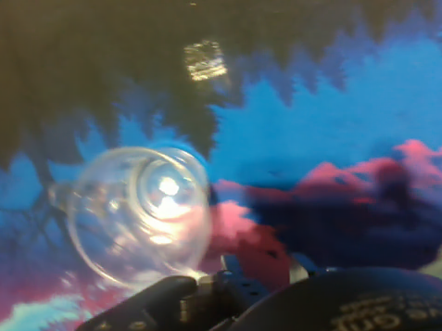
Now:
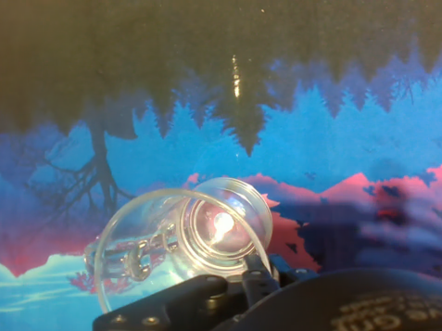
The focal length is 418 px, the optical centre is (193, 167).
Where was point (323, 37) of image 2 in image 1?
[263, 24]
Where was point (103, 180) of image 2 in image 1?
[56, 215]
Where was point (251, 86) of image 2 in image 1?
[196, 87]
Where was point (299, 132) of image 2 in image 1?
[255, 128]
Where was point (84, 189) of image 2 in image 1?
[38, 228]
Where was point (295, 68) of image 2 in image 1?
[238, 61]
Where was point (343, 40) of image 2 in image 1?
[284, 24]
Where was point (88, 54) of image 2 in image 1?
[16, 81]
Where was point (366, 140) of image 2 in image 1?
[326, 125]
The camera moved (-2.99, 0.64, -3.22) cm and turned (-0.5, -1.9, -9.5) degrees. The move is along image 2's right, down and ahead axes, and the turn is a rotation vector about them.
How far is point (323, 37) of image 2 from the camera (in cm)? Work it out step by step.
Match in image 1: (263, 24)
Lens distortion: small
Without the rotation = (263, 24) rotated by (0.5, 1.9, 9.5) degrees = (301, 34)
Shift in x = 301 - 323 = -22 px
Pixels from centre = 301 - 193 = 108 px
Depth = (focal length * move right - pixels from centre * move ahead) / shift = (418 * (-2.99) - 108 * (-3.22)) / (-22) = (-1249.82 - (-347.76)) / (-22) = -902.06 / (-22) = 41.0 cm
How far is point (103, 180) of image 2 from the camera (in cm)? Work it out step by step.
Match in image 1: (56, 215)
Lens distortion: small
Without the rotation = (56, 215) rotated by (0.5, 1.9, 9.5) degrees = (66, 189)
Shift in x = 66 - 103 = -37 px
Pixels from centre = 66 - 193 = -127 px
Depth = (focal length * move right - pixels from centre * move ahead) / shift = (418 * (-2.99) - (-127) * (-3.22)) / (-37) = (-1249.82 - 408.94) / (-37) = -1658.76 / (-37) = 44.8 cm
